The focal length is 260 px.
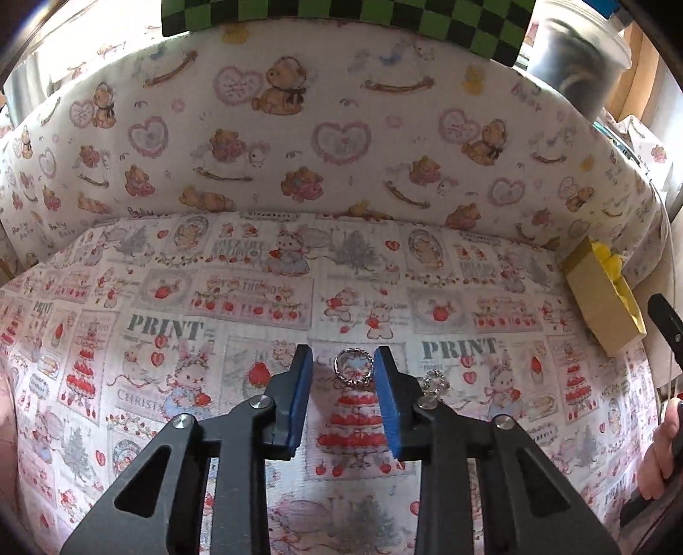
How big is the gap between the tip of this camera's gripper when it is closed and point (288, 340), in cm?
2.7

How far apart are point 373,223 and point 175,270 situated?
0.144m

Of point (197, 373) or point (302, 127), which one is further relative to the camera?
point (302, 127)

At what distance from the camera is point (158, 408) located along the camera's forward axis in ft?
0.321

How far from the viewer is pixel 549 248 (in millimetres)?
218

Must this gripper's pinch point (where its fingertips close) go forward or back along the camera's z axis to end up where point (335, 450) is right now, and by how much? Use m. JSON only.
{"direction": "back", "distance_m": 0.026}

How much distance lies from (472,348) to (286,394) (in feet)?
0.386

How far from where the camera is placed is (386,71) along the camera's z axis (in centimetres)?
10.3

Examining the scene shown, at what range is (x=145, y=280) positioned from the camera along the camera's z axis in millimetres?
139

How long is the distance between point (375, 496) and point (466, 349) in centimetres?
9.8

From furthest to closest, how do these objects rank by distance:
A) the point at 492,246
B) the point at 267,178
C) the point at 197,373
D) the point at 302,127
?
the point at 492,246
the point at 267,178
the point at 302,127
the point at 197,373

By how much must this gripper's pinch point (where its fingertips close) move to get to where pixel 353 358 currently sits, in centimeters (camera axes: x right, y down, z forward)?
(0.7, 0.3, 0.2)

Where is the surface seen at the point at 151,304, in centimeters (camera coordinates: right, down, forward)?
(-11.5, 1.2, 13.0)

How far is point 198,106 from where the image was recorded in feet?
0.362

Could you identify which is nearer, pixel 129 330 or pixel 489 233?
pixel 129 330

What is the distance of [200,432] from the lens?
60 mm

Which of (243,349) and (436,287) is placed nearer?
(243,349)

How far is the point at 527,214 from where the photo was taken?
0.184 metres

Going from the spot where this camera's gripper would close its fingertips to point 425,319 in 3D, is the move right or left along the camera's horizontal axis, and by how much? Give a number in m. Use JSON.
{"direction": "right", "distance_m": 0.052}

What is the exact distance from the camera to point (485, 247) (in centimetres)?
19.5

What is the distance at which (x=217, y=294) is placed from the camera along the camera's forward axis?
0.460ft

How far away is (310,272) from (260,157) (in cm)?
8.1

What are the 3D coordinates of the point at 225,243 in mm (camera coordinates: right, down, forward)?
(-77, -28, 162)

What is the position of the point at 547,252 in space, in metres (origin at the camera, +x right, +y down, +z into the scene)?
(0.222, -0.035, 0.213)

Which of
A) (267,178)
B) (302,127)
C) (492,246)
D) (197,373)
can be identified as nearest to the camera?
(197,373)

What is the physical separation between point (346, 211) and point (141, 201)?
0.561ft

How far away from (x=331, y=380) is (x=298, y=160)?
0.132 m
